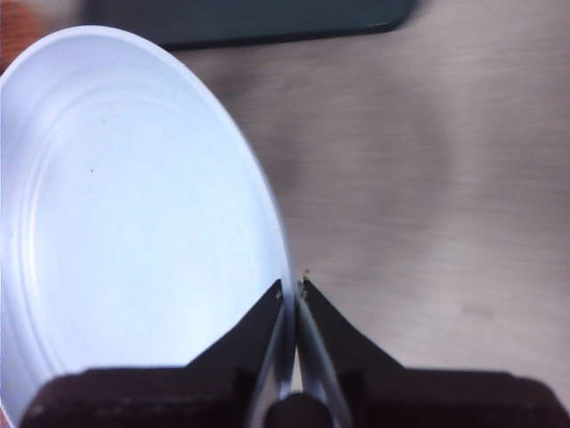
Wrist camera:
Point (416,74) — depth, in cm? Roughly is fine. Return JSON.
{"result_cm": 23}
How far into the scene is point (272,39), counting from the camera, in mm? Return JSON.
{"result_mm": 265}
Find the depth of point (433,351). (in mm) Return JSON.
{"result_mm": 217}
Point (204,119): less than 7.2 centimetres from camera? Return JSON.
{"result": false}
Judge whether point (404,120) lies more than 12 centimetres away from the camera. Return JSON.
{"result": true}
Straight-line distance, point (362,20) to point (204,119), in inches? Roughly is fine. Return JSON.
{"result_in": 6}
